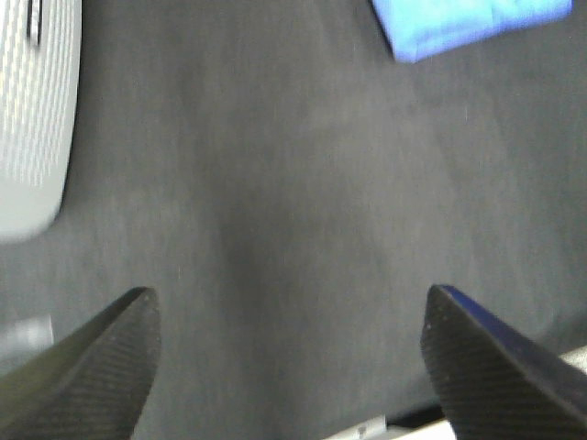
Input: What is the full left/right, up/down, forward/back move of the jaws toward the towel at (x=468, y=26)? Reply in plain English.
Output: The hand-frame displacement from the fingertips to the towel at (x=468, y=26) is 7.0 inches to the right, 2.9 inches up and 14.6 inches forward.
